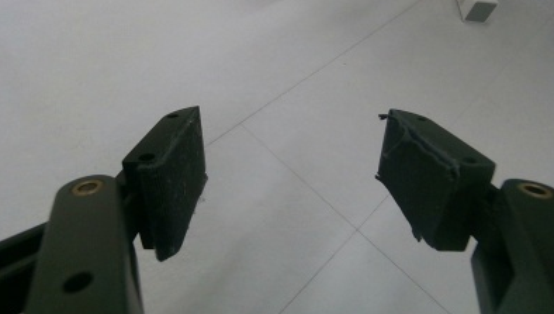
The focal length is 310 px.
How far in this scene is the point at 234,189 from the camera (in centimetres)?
16.7

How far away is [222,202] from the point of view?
0.533 feet

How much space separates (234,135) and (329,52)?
0.103 meters

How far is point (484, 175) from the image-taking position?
0.076 metres

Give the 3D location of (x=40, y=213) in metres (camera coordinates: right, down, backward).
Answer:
(-0.120, 0.029, -0.152)

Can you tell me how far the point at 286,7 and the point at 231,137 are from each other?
0.141 metres

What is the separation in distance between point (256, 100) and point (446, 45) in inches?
6.39

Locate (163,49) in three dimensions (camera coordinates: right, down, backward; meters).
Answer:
(-0.083, -0.079, -0.223)

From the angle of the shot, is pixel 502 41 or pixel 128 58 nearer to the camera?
pixel 128 58

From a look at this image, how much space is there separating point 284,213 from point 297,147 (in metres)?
0.043

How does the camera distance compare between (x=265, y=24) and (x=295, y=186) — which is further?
(x=265, y=24)

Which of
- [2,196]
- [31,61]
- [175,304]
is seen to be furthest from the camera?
[31,61]

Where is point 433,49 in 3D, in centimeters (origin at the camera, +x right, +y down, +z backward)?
(12.3, -8.4, -24.0)

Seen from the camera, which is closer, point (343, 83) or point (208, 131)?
point (208, 131)

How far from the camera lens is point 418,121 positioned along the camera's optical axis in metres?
0.101

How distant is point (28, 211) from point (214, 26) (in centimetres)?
17.6

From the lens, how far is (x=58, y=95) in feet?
0.635

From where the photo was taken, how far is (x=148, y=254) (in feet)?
0.476

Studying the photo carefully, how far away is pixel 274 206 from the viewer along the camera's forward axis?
0.535 ft

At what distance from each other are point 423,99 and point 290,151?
4.09 inches

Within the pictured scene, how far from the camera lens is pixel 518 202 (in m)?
0.068

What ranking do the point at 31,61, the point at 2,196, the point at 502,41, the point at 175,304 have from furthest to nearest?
the point at 502,41 > the point at 31,61 > the point at 2,196 > the point at 175,304

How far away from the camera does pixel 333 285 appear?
0.144 m
